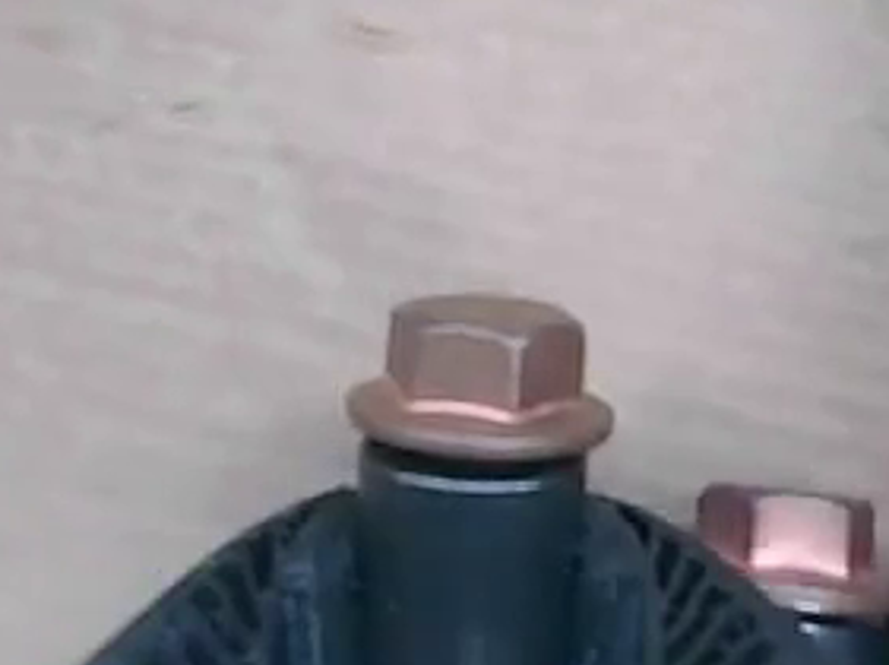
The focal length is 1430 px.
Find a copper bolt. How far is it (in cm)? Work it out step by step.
Location: (479, 381)
Endpoints: (374, 378), (583, 378)
Size in the image = 583 - 374 = 209 px
Real size ≈ 1.7 cm
Distance from the camera = focal length * real size / size in the image = 1430 * 1.7 / 209 = 11.6 cm
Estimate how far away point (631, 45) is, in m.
0.165
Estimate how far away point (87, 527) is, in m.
0.160
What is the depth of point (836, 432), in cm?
15.5
